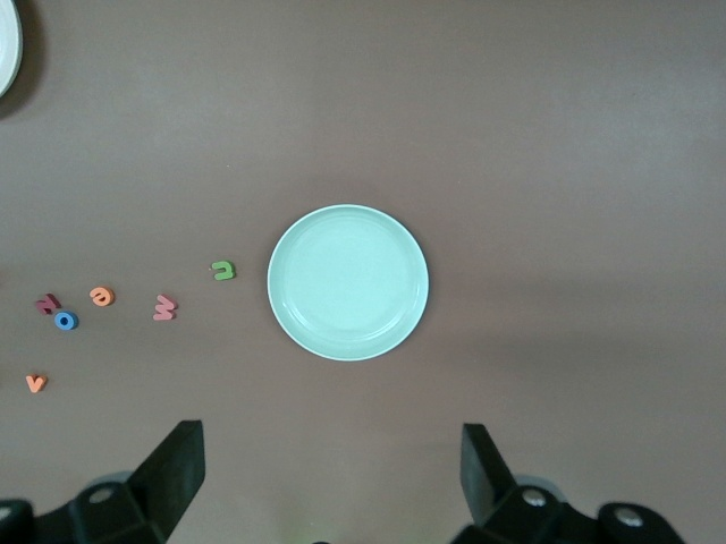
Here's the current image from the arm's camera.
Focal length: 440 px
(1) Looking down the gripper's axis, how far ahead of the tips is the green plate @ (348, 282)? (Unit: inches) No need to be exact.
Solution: 16 in
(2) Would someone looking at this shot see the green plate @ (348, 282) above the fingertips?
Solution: yes
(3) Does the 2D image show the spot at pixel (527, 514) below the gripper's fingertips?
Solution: yes
